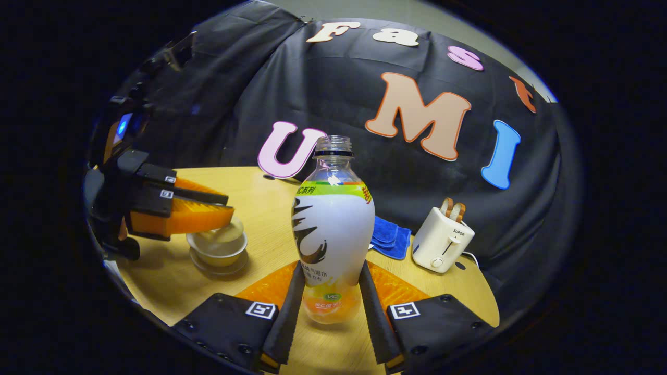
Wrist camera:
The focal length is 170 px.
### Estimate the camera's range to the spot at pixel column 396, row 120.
54.7cm.

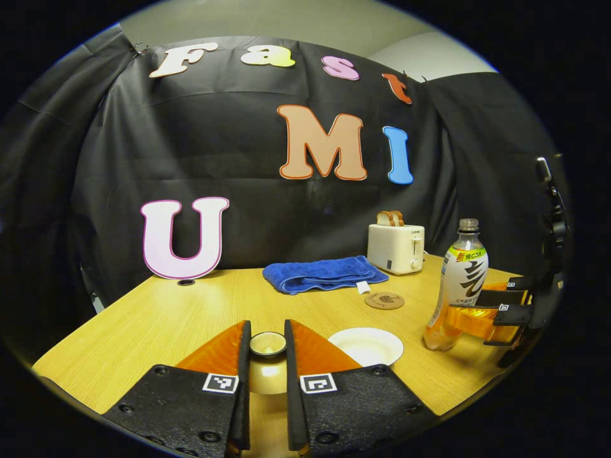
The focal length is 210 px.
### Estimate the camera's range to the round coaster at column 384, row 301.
39.9cm.

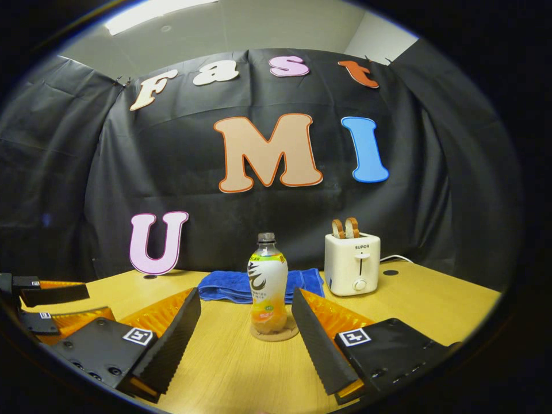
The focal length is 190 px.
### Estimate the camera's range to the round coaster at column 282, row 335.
26.2cm.

